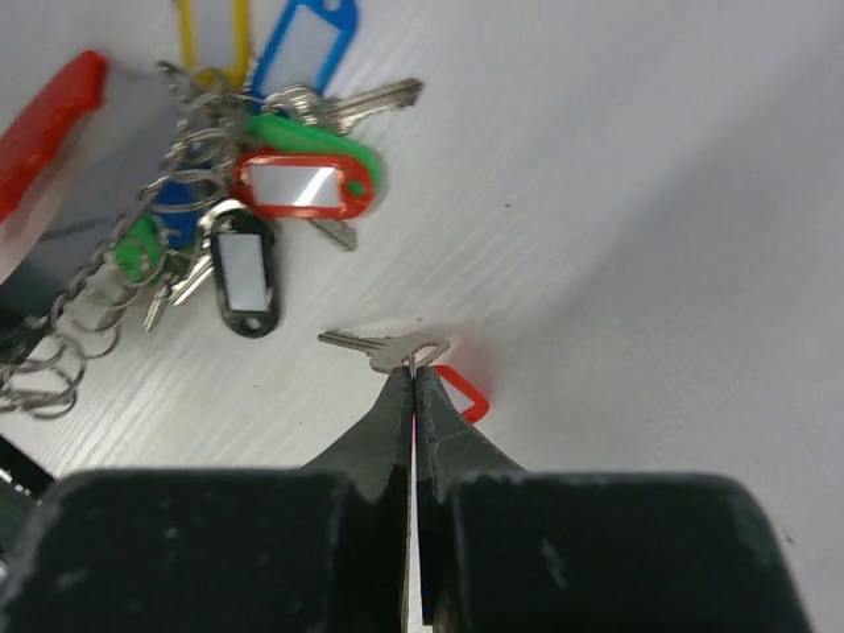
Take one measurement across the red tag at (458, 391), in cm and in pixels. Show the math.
Real size ≈ 2.6 cm
Opposite edges: (433, 366), (483, 416)
Size in the image = √((483 − 433)² + (416 − 366)²) = 71 px
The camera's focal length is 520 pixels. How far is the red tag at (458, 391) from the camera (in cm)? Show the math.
Depth = focal length × real size ÷ size in the image = 520 × 2.6 ÷ 71 = 19.0 cm
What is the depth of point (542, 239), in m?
0.171
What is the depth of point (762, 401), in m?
0.174
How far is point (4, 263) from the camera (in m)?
0.203
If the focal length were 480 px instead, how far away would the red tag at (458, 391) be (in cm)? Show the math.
Depth = focal length × real size ÷ size in the image = 480 × 2.6 ÷ 71 = 17.6 cm
